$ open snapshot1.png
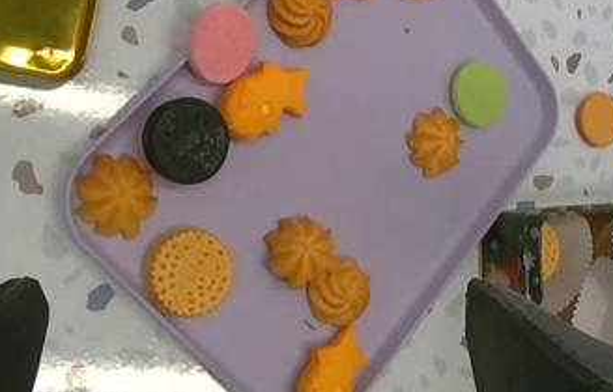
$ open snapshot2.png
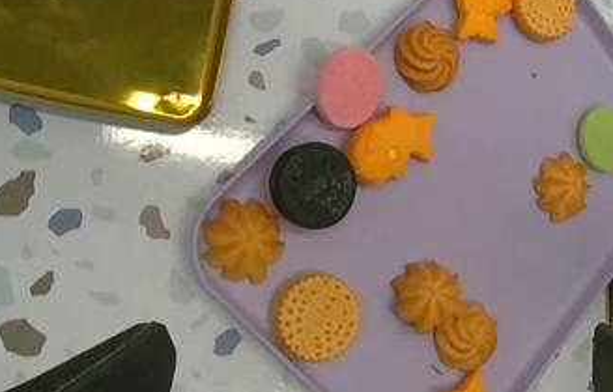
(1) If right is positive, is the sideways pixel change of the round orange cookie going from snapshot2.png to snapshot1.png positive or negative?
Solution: Negative.
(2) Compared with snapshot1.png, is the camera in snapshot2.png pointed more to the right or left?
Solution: Left.
